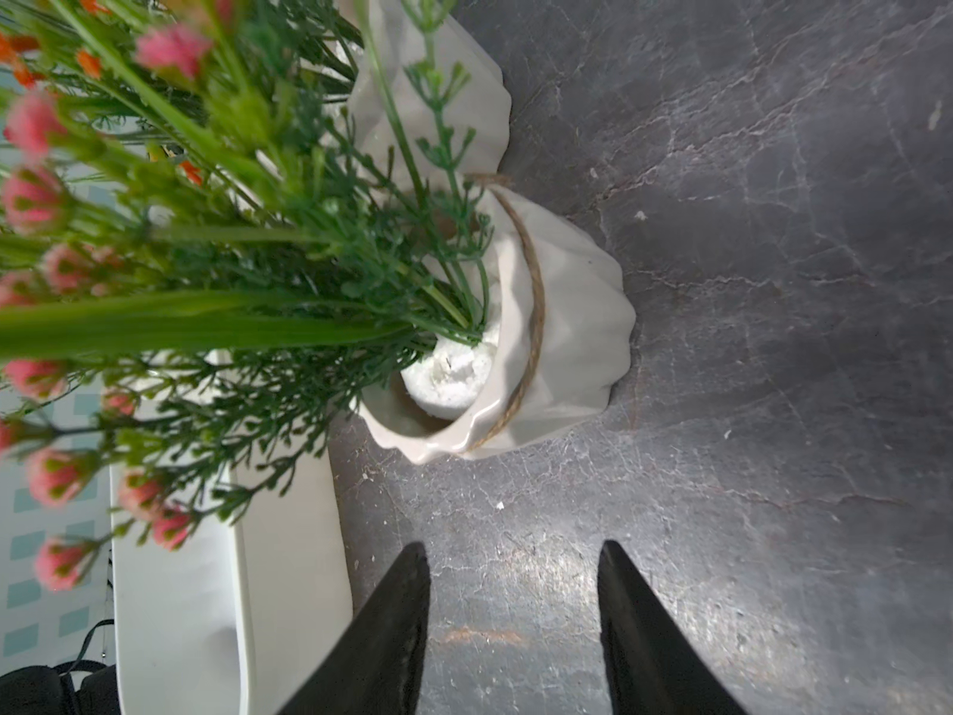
Operator: Gripper needs to go left or right to reach the pot near 582,358?
Robot: To reach the pot near 582,358, the hand has to go right.
Operator: For the hand to aim right at the pot near 582,358, up or down according to its camera?
Robot: For pointing at the pot near 582,358, the required shift in the wrist image is up.
Operator: What's the remaining forward stroke to the potted gypsophila near 324,266? Use centimeters.
Robot: Measured along the approach axis, the fingertips are short of the potted gypsophila near 324,266 by 2.0 centimetres.
Operator: Side offset from my fingertips to the potted gypsophila near 324,266? Use centimeters.
Robot: I need to move sideways to line up with the potted gypsophila near 324,266, and the move is 4.1 centimetres to the left.
